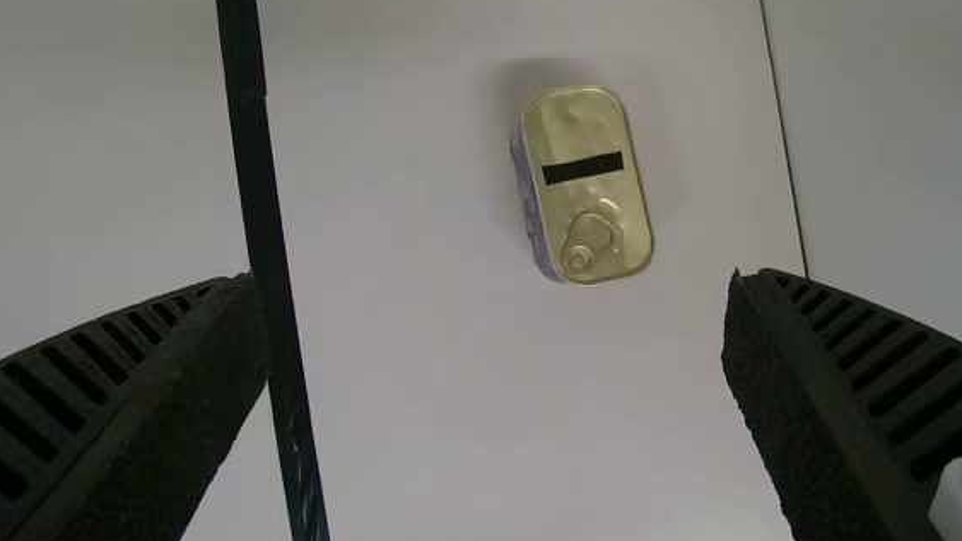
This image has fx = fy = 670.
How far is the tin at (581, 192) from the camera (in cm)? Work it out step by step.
Real size ~ 9.9 cm
Endpoints: (561, 89), (599, 281)
Size in pixels = sqrt((599 - 561)**2 + (281 - 89)**2) = 196 px
Depth = focal length * real size / size in pixels = 670 * 9.9 / 196 = 33.8 cm
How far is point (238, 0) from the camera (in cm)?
35.1
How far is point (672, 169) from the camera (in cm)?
40.3
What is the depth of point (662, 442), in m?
0.388
